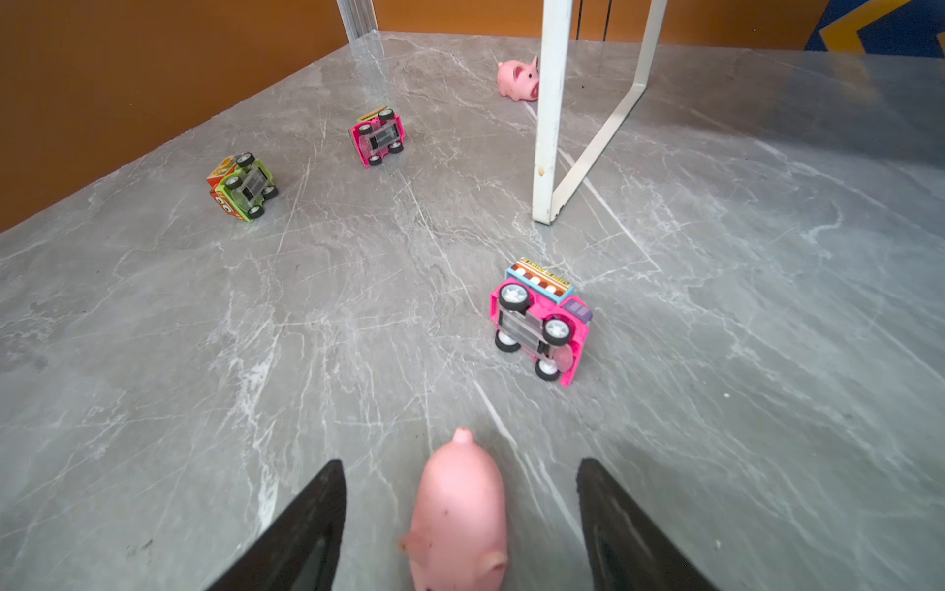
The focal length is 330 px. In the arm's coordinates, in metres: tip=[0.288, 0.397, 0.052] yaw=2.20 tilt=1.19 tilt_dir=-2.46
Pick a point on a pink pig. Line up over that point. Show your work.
Pink pig: pixel (458, 511)
Where the gripper would land: (464, 488)
Offset right in the image ≈ -0.001 m
Offset up in the image ≈ -0.005 m
Image right, in the arm's axes = (cos(yaw), sin(yaw)) = (cos(2.20), sin(2.20)) = (-0.589, 0.808)
Image up, in the arm's axes = (-sin(yaw), cos(yaw)) = (-0.808, -0.589)
Move = offset right * image right + offset up * image up = -0.001 * (-0.589, 0.808) + (-0.005) * (-0.808, -0.589) = (0.005, 0.002) m
Target = tip + move = (0.288, 0.397) + (0.005, 0.002) = (0.293, 0.399) m
Distance to move = sqrt(0.005^2 + 0.002^2) = 0.005 m
Lined up already (within 0.02 m)? 0.005 < 0.02, so yes
